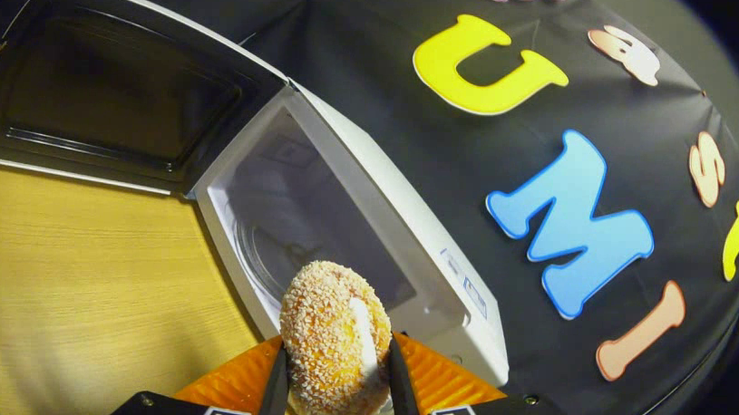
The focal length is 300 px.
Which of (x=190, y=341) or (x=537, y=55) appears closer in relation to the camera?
(x=190, y=341)

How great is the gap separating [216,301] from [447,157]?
1.616 ft

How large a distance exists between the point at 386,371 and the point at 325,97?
2.105 feet

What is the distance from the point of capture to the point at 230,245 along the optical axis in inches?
13.06

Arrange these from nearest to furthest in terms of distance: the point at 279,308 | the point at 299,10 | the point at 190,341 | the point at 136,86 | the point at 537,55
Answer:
the point at 136,86 < the point at 190,341 < the point at 279,308 < the point at 537,55 < the point at 299,10

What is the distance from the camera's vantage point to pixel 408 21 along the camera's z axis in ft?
1.914

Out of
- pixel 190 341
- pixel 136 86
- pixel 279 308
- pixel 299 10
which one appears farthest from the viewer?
pixel 299 10

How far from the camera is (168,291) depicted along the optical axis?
0.254 metres

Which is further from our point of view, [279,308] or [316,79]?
[316,79]

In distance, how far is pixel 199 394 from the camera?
70 millimetres

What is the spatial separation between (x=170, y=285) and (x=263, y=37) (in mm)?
743

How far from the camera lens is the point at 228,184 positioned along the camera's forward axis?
384 millimetres

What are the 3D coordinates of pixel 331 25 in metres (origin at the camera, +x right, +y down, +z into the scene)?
(-0.082, -0.543, 0.618)

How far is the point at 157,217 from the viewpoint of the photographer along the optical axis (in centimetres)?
30.6

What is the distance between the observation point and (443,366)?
103mm

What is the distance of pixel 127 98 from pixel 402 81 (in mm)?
535

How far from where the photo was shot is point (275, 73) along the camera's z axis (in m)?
0.284

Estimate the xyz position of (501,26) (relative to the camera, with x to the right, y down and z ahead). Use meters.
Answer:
(0.337, -0.496, 0.519)

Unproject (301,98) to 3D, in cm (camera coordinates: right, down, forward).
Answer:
(-7.6, -14.5, 31.0)

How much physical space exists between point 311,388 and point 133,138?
1.086ft

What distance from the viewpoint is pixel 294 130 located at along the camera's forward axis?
0.404m

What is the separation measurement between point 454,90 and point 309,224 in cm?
43.0

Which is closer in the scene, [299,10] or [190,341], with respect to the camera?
[190,341]
